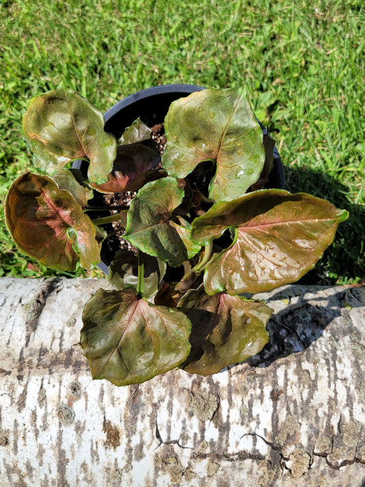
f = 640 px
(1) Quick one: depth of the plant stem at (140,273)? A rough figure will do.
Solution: Around 50 cm
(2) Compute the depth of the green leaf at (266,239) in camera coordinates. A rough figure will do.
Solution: Around 45 cm
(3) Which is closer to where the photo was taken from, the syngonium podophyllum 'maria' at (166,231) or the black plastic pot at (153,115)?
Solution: The syngonium podophyllum 'maria'
